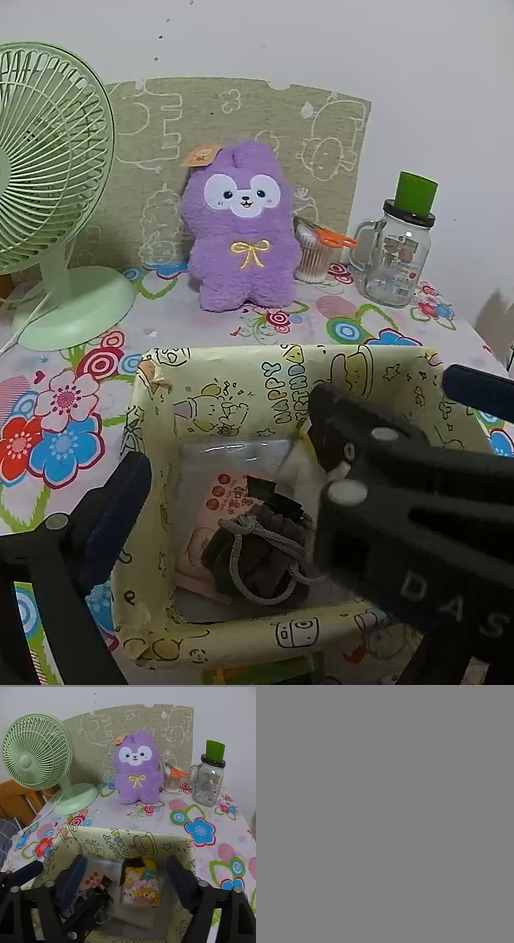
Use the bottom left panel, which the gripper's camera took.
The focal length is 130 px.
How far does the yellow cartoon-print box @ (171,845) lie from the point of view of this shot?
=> I'd estimate 0.165 metres.
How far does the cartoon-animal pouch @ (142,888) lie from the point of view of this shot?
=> I'd estimate 0.152 metres.
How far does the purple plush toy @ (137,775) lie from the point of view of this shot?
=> I'd estimate 0.332 metres.
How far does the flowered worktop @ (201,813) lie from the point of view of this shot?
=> I'd estimate 0.319 metres.
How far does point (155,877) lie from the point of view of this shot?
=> I'd estimate 0.163 metres.
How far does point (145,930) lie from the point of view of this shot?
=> I'd estimate 0.133 metres.
